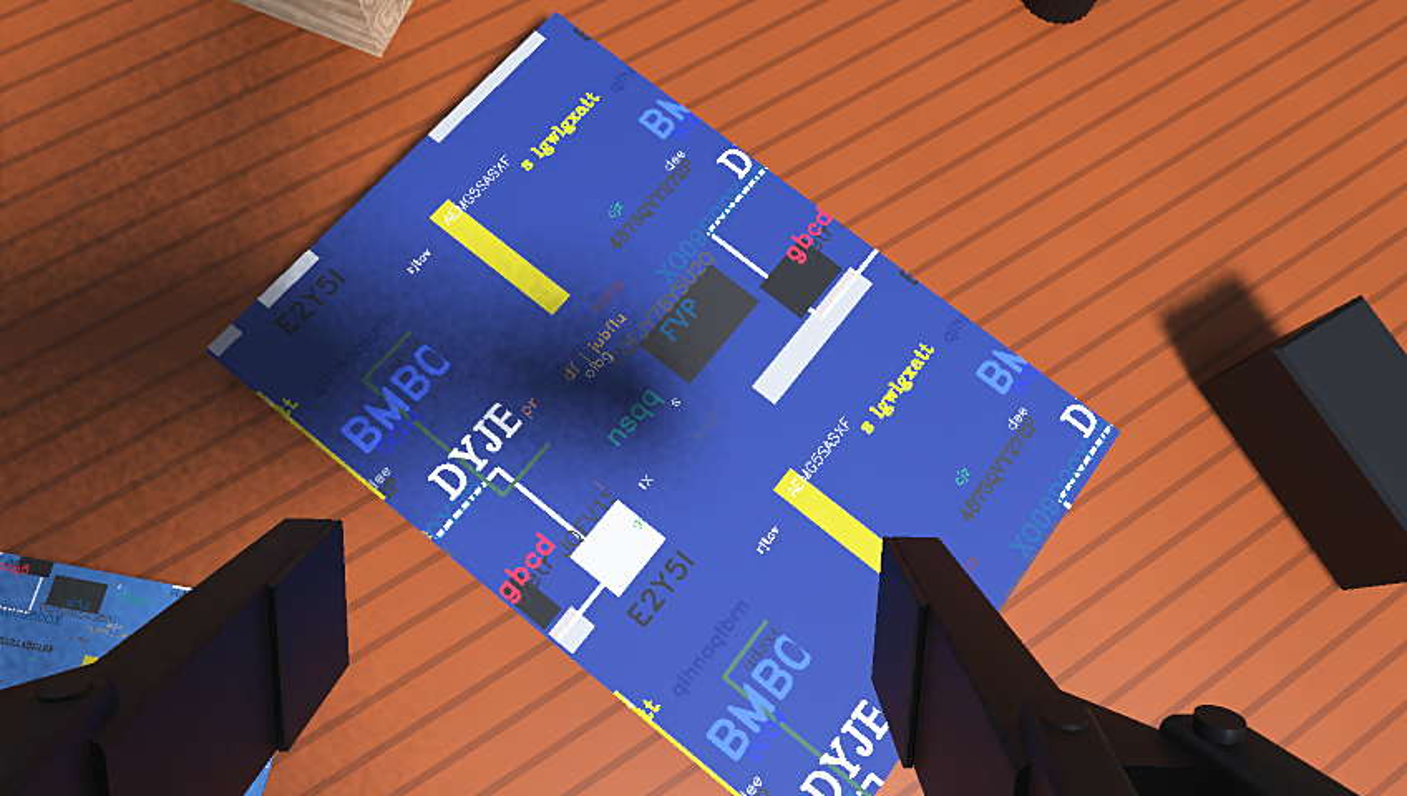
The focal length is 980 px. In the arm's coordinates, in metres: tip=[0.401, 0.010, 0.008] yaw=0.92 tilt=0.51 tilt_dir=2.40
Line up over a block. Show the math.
Block: at (1329, 436)
Going straight down, the gripper lands at: (616, 632)
Offset right in the image ≈ 0.181 m
Offset up in the image ≈ 0.053 m
Image right, in the arm's axes = (cos(yaw), sin(yaw)) = (cos(0.92), sin(0.92)) = (0.606, 0.796)
Image up, in the arm's axes = (-sin(yaw), cos(yaw)) = (-0.796, 0.606)
Move = offset right × image right + offset up × image up = 0.181 × (0.606, 0.796) + 0.053 × (-0.796, 0.606) = (0.067, 0.176) m
Target = tip + move = (0.401, 0.010) + (0.067, 0.176) = (0.468, 0.186) m
Distance to move = √(0.067² + 0.176²) = 0.188 m
Lined up before the move (within 0.02 m)? 0.188 ≥ 0.02, so no
